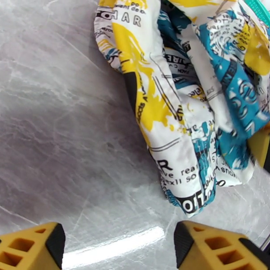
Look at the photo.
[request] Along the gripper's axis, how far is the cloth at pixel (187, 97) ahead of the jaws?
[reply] 0.070 metres
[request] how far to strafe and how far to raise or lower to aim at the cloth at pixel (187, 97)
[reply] right 0.047 metres and up 0.052 metres
